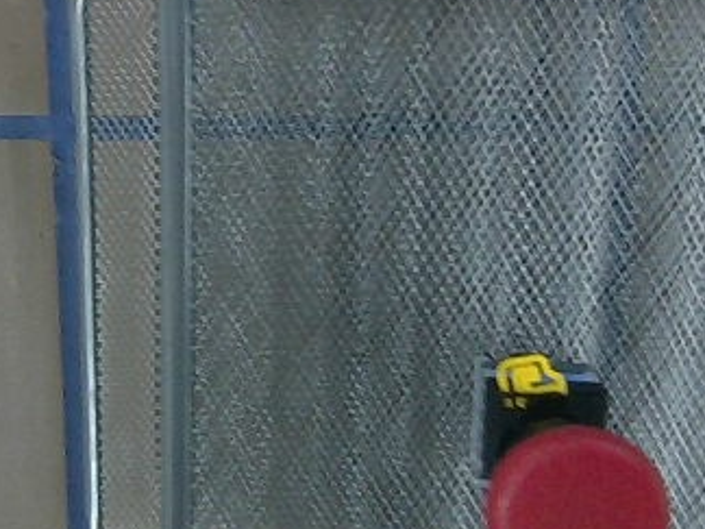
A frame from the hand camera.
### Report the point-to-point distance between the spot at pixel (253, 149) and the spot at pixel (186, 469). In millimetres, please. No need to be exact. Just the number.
166

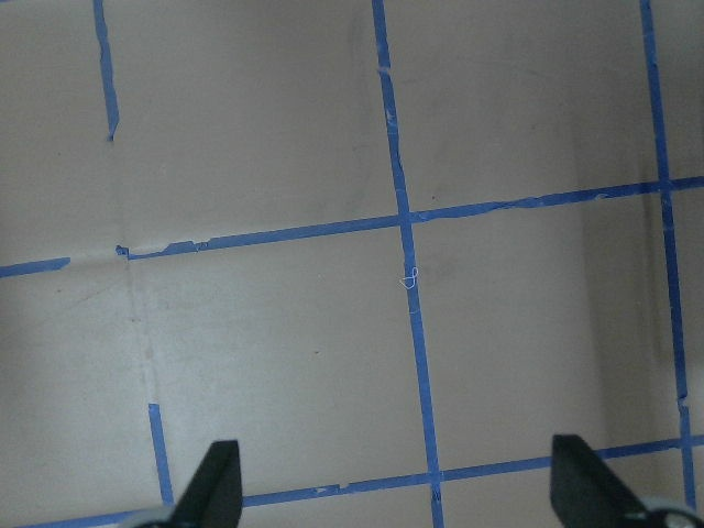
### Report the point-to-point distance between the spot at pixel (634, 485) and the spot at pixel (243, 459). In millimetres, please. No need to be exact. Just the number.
364

